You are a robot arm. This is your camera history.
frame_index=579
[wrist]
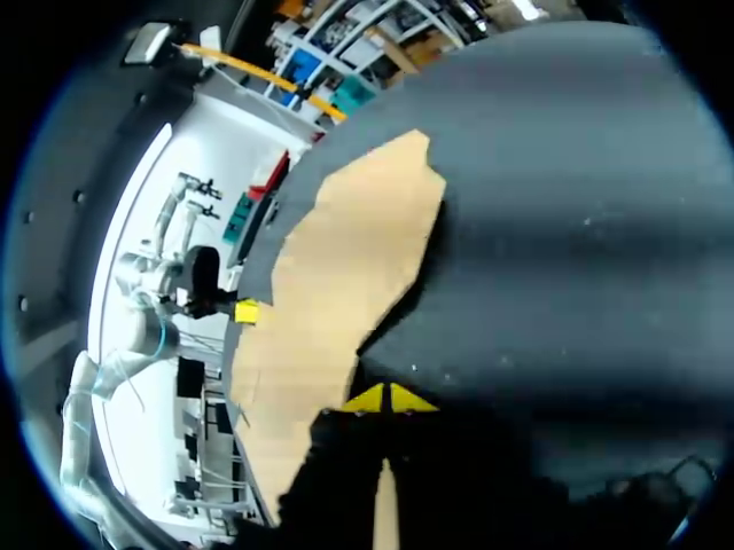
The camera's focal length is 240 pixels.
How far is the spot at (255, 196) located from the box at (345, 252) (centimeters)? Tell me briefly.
Roughly 143.5cm.

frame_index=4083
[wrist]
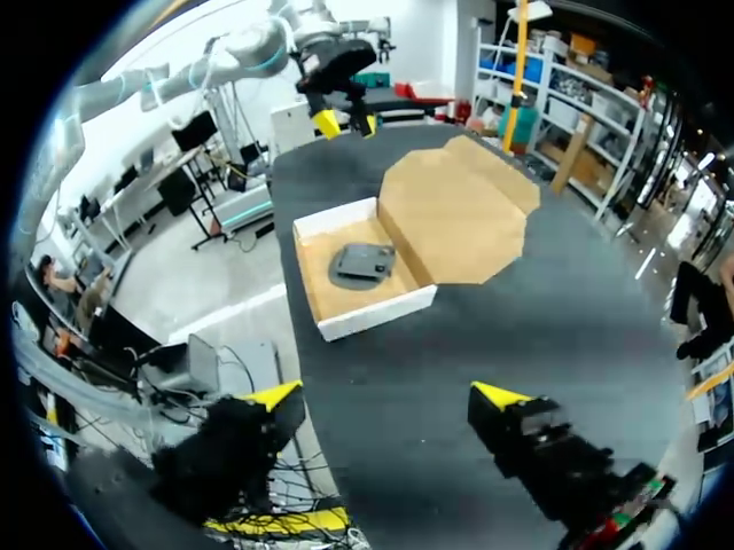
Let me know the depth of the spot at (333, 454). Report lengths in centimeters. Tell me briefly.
About 21.2cm from the camera.

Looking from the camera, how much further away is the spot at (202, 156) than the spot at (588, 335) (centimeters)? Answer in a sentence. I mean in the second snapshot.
The gap is 154.3cm.

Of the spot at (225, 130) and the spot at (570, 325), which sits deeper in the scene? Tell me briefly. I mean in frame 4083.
Farther: the spot at (225, 130)

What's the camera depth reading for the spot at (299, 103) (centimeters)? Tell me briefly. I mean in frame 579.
227.9cm from the camera.

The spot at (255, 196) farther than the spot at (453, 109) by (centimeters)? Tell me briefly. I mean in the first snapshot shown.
109.7cm more distance.

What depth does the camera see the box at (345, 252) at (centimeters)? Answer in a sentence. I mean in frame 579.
It's roughly 18.8cm from the lens.

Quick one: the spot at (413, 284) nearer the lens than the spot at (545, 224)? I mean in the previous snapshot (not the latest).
no

